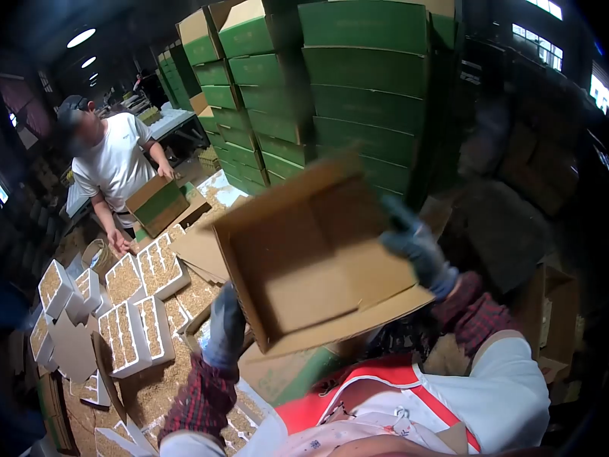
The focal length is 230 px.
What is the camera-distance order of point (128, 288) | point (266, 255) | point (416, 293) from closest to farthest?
point (416, 293)
point (266, 255)
point (128, 288)

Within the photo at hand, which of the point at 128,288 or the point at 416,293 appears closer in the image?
the point at 416,293

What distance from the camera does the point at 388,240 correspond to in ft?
1.017

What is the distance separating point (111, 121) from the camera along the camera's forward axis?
0.810m

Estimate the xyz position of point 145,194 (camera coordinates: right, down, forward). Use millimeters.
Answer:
(-808, -171, 982)

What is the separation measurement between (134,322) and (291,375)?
1.798ft

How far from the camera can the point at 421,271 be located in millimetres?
301

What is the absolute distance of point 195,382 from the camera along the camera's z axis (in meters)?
0.281

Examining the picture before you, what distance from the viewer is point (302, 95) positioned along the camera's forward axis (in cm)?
48.5

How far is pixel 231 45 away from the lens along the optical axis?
45.0 centimetres

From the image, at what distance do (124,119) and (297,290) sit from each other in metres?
1.280

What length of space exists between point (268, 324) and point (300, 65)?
0.512m

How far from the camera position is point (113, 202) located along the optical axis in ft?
3.229

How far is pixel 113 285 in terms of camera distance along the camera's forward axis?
75.0 centimetres

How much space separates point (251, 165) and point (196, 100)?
404 mm

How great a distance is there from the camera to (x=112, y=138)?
833 mm

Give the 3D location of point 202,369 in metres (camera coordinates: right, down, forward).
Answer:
(-0.151, 0.218, 0.284)

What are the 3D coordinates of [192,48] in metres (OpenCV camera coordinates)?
(-0.337, -0.562, 0.504)

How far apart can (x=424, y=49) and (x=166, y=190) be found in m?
1.145

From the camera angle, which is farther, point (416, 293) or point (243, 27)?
point (243, 27)

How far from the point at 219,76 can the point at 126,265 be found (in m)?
0.867

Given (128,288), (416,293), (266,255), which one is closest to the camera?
(416,293)
